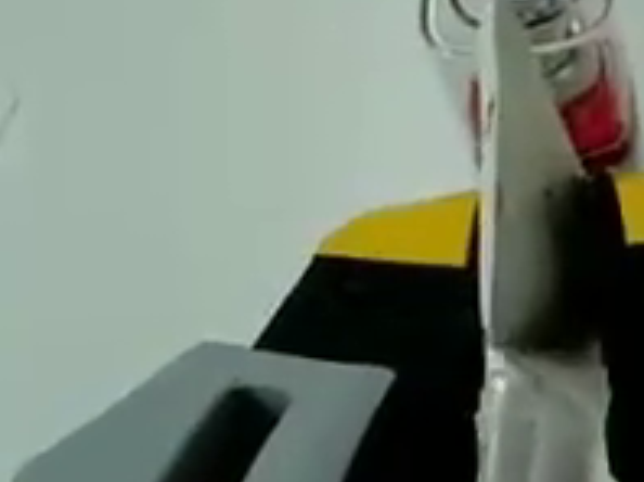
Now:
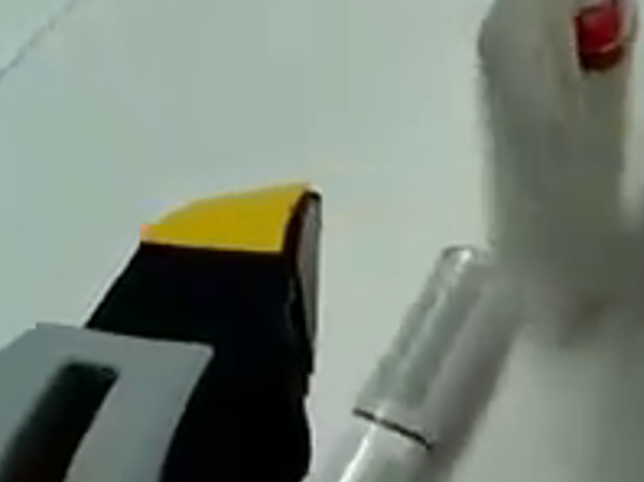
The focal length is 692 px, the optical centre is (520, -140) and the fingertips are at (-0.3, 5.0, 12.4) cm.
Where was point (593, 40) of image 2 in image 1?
[594, 140]
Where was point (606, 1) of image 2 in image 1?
[595, 82]
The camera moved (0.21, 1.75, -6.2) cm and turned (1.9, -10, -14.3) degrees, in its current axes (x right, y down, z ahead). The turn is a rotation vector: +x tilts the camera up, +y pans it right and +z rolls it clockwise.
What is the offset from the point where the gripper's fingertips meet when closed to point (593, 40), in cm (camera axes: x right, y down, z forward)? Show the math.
Match in image 1: (594, 140)
Lens distortion: significant, but it mostly cancels in the depth
Corrected for the turn = (594, 140) rotated by (-1.9, 10, 14.3) degrees = (642, 200)
Shift in y = 200 - 40 = 160 px
Pixels from centre = 200 - (-140) = 340 px
Depth = (focal length * move down - pixels from centre * move ahead) / shift = (692 * 1.75 - 340 * (-6.2)) / 160 = (1211 - (-2108)) / 160 = 3319 / 160 = 20.7 cm
Right of the camera: about 2.3 cm
Down from the camera: about 5.6 cm
Offset = (right, down, depth) - fingertips = (2.3, 5.6, 20.7) - (-0.3, 5.0, 12.4) = (2.6, 0.6, 8.3) cm
Is that point where the fingertips would close? no
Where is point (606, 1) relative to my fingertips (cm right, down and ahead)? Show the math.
Match in image 1: (595, 82)
Lens distortion: small
Corrected for the turn = (595, 82) rotated by (-1.9, 10, 14.3) degrees = (658, 142)
Shift in y = 142 - 1 = 141 px
Pixels from centre = 142 - (-140) = 282 px
Depth = (focal length * move down - pixels from centre * move ahead) / shift = (692 * 1.75 - 282 * (-6.2)) / 141 = (1211 - (-1748.4)) / 141 = 2959.4 / 141 = 21.0 cm
Right of the camera: about 2.7 cm
Down from the camera: about 4.4 cm
Offset = (right, down, depth) - fingertips = (2.7, 4.4, 21.0) - (-0.3, 5.0, 12.4) = (3.0, -0.6, 8.6) cm
Is that point where the fingertips would close? no
